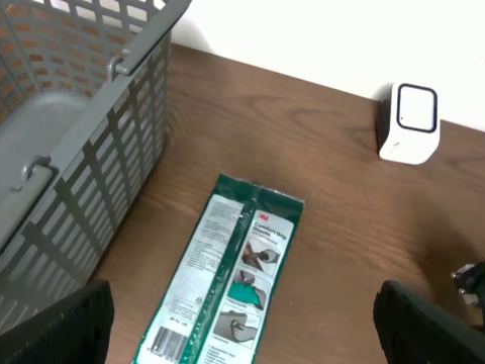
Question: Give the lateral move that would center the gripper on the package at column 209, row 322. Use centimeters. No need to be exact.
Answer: left 4

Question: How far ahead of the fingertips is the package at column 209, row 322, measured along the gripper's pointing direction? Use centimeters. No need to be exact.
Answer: 22

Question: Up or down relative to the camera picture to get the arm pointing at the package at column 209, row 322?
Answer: down

